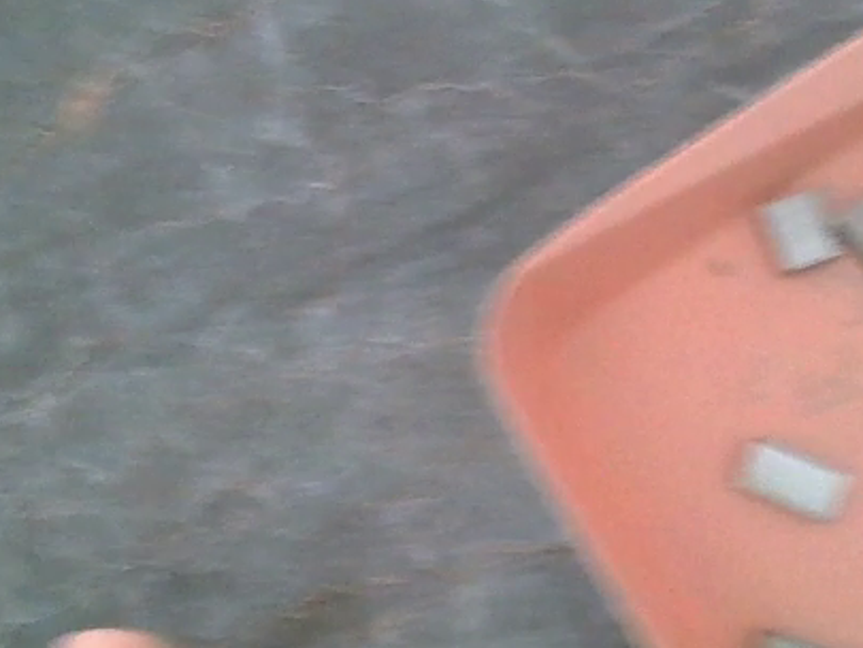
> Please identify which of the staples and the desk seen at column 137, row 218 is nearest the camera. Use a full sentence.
From the camera's viewpoint, the closer of the staples and the desk is the staples.
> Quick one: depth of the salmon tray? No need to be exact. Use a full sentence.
Seen from the camera, the salmon tray lies at a depth of 21cm.
